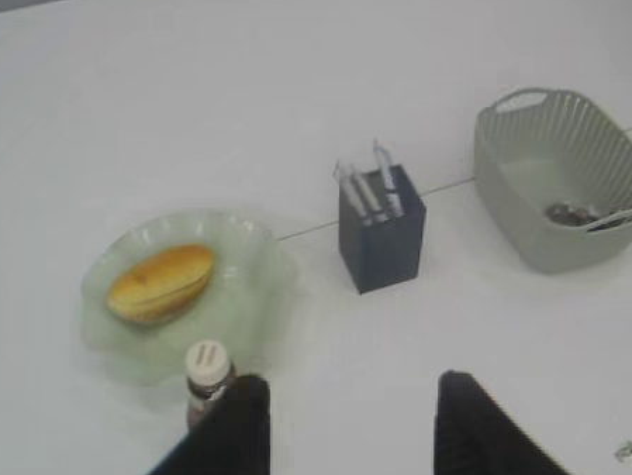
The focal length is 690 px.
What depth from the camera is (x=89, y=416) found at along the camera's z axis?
675 mm

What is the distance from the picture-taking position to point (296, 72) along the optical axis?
1.009 metres

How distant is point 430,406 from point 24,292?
1.488 feet

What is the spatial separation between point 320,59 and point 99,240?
426mm

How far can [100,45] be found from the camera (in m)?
1.061

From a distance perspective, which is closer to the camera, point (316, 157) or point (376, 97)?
point (316, 157)

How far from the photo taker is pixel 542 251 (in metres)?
0.731

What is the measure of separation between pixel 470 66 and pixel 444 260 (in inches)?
14.30

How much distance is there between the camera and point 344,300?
29.53 inches

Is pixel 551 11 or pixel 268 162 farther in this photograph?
pixel 551 11

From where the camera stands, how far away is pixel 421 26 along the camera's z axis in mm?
1075

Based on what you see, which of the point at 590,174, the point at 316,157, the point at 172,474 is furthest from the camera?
the point at 316,157

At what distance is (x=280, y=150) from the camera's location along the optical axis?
2.969ft

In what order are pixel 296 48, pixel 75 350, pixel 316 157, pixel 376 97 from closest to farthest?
pixel 75 350
pixel 316 157
pixel 376 97
pixel 296 48

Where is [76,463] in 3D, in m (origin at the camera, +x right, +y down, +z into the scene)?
(-0.219, 0.206, 0.645)

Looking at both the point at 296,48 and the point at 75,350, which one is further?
the point at 296,48

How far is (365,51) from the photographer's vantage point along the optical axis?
1036 mm

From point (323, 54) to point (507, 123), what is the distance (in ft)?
1.060

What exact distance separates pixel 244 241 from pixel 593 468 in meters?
0.413

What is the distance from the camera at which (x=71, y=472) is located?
640mm

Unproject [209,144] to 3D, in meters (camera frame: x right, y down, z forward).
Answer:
(-0.140, -0.122, 0.917)

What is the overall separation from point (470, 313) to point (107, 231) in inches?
16.89

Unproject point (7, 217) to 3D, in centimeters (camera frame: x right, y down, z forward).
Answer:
(-36.7, -2.3, 84.4)
